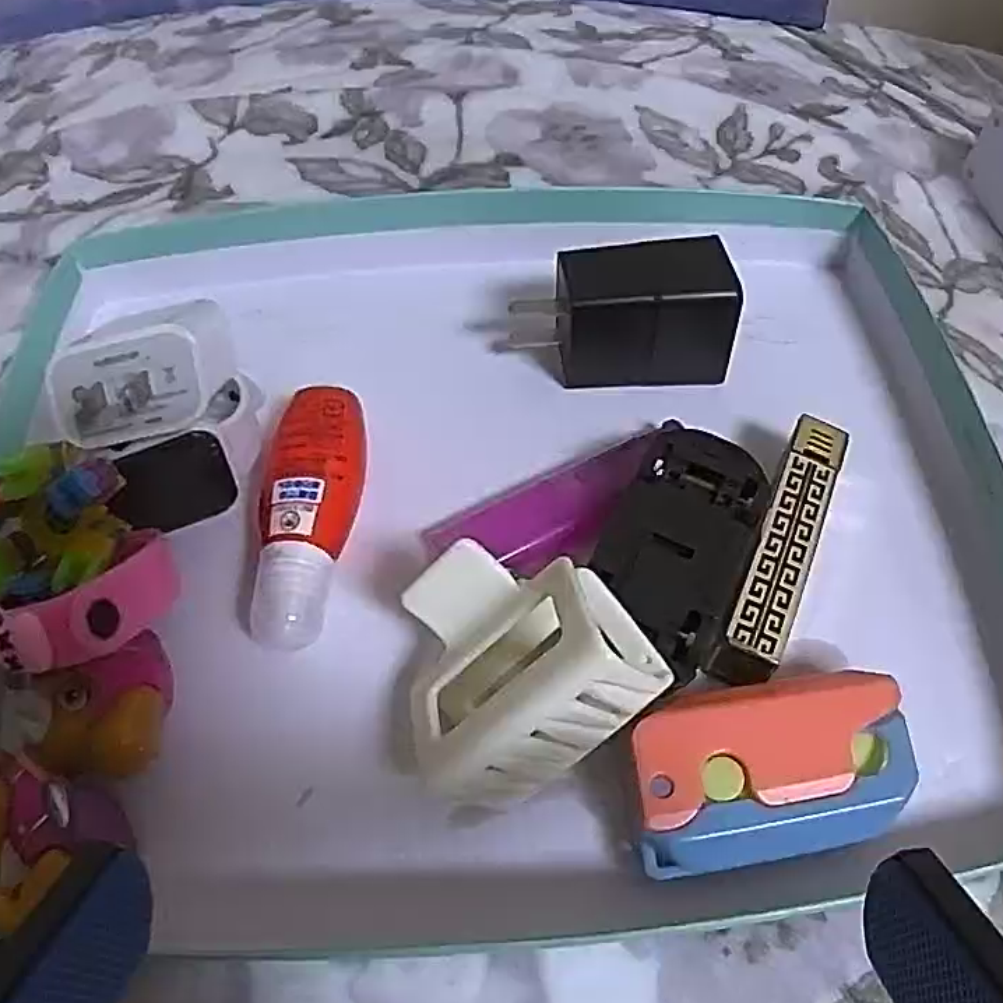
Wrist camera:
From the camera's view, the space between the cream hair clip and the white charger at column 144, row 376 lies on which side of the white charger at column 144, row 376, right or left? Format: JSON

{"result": "right"}

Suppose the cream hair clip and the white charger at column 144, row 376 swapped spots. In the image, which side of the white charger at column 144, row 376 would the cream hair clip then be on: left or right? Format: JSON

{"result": "left"}

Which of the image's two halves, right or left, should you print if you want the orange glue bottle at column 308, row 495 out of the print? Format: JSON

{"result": "right"}

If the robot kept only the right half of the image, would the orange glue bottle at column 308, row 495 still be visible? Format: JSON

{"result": "no"}

